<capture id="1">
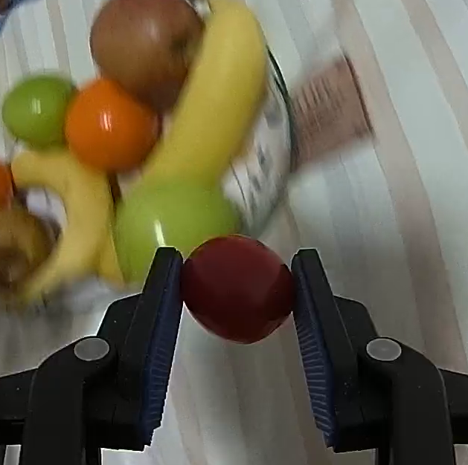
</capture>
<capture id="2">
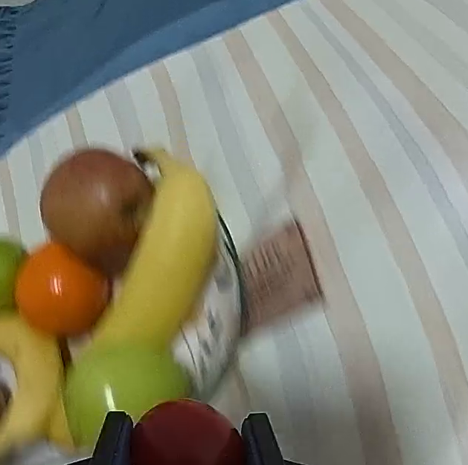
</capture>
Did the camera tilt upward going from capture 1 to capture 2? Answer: yes
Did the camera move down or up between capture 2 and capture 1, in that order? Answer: down
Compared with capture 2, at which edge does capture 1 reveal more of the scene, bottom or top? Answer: bottom
